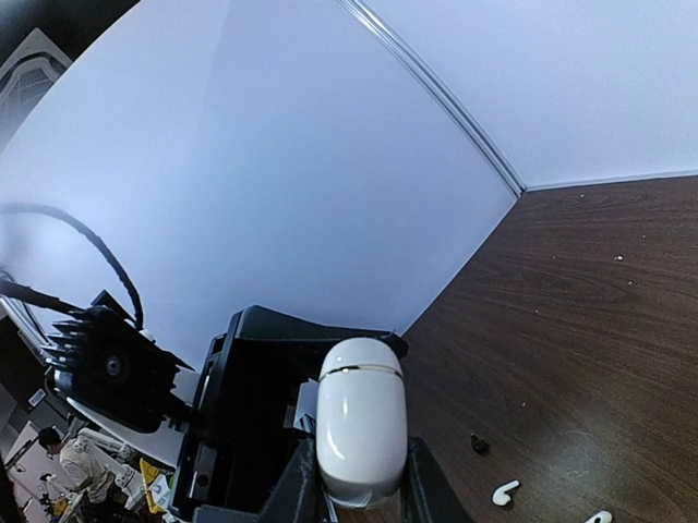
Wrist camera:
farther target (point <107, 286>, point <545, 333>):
Point <107, 286>.
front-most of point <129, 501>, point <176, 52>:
Point <176, 52>.
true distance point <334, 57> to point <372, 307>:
54.1 cm.
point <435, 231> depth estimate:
79.0 cm.
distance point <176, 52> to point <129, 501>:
146.7 cm.
